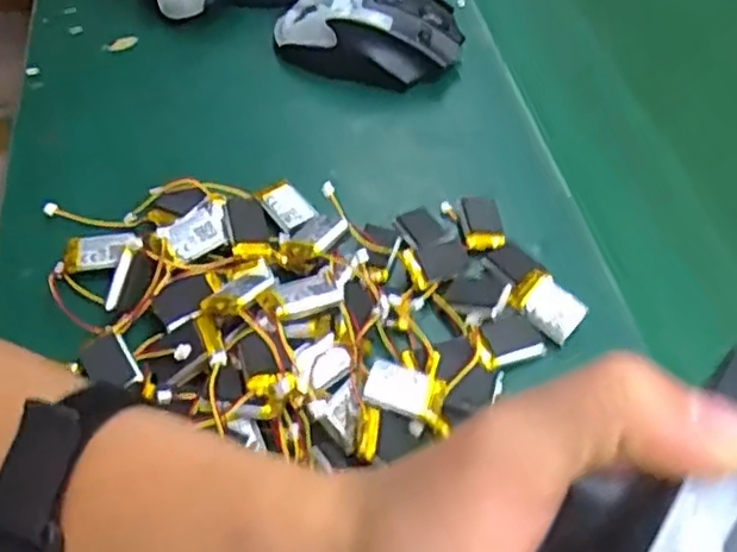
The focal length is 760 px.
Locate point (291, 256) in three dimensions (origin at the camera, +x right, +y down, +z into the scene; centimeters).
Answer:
(-3.7, -0.9, 35.9)

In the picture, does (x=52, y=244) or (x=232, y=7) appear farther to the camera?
(x=232, y=7)

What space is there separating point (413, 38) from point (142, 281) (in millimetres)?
228

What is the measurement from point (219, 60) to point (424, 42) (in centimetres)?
12.8

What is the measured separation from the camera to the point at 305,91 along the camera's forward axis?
0.461 metres

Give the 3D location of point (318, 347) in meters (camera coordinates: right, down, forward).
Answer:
(-0.021, 0.031, 0.322)

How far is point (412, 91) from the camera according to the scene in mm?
466

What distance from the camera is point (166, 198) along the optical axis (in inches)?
15.06

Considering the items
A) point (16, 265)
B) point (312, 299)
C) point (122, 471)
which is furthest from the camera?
point (16, 265)

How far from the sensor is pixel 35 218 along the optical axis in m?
0.387

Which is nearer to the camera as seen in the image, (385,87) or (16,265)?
(16,265)

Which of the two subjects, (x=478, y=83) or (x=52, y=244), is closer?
(x=52, y=244)

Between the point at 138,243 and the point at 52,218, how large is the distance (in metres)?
0.074

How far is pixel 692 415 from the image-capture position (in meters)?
0.155

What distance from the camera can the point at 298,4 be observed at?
48.4 centimetres

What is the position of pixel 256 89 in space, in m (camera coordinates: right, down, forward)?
(-0.068, -0.114, 0.458)

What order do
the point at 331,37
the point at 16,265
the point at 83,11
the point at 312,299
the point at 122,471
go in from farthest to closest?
the point at 83,11 → the point at 331,37 → the point at 16,265 → the point at 312,299 → the point at 122,471

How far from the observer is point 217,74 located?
46.3 centimetres

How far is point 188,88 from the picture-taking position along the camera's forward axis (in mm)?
456

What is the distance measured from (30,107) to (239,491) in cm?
33.7

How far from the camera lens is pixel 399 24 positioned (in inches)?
17.93

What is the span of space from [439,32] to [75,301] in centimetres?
26.7
